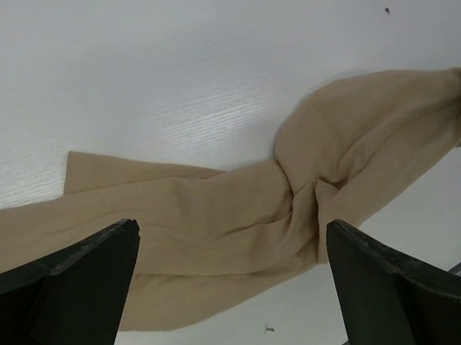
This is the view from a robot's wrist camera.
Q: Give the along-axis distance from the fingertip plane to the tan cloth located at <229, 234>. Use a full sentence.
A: To be level with the tan cloth located at <229, 234>, the gripper must still advance 10.1 cm.
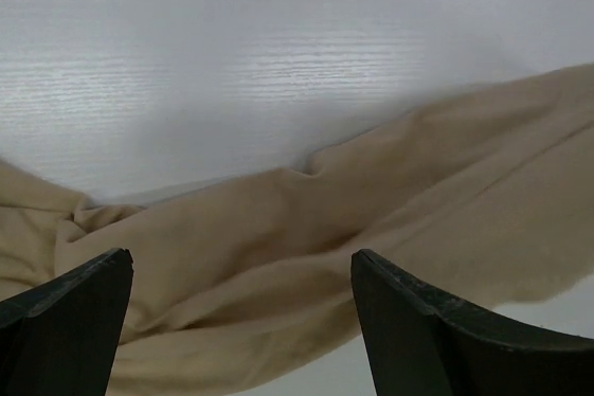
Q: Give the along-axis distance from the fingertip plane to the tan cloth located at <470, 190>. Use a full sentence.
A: To be level with the tan cloth located at <470, 190>, the gripper must still advance 10.4 cm.
